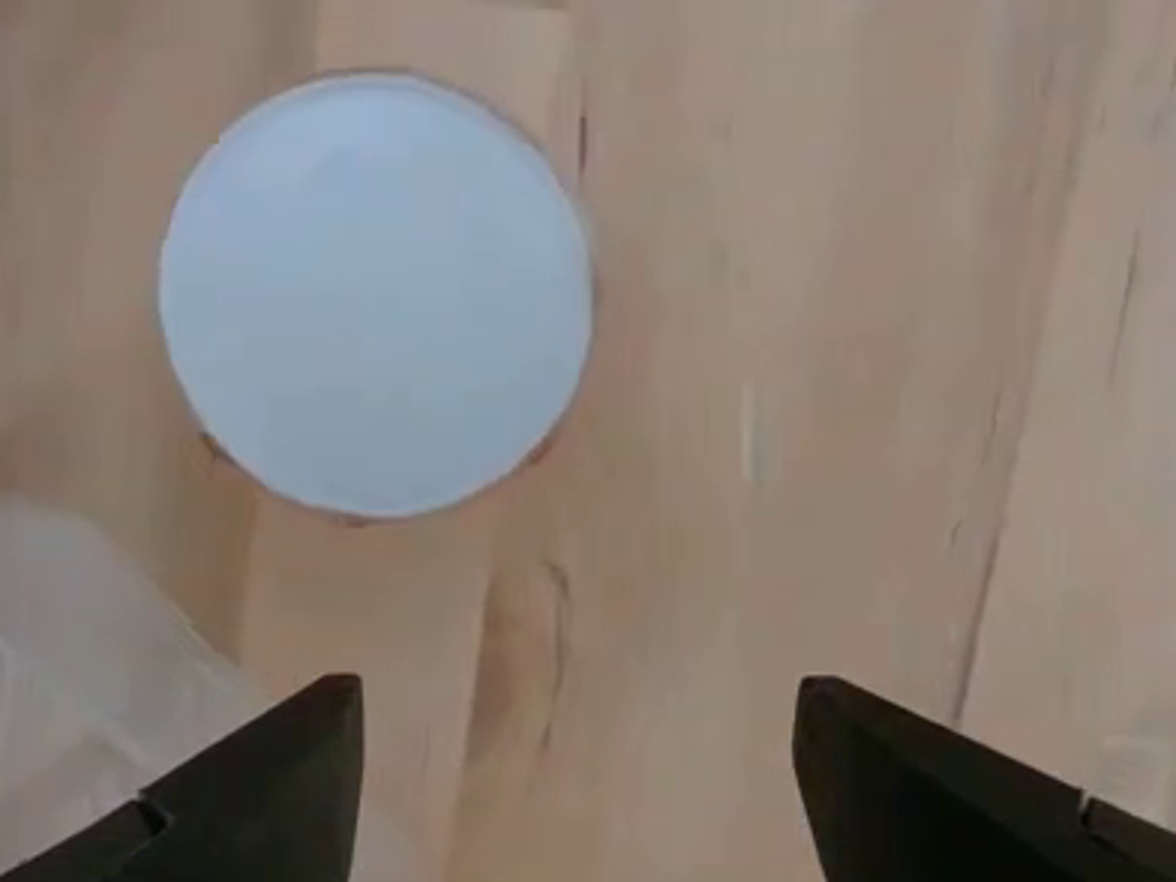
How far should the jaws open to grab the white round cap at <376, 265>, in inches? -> Just about 1.7 in.
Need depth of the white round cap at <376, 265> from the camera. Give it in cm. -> Maybe 9.9 cm.
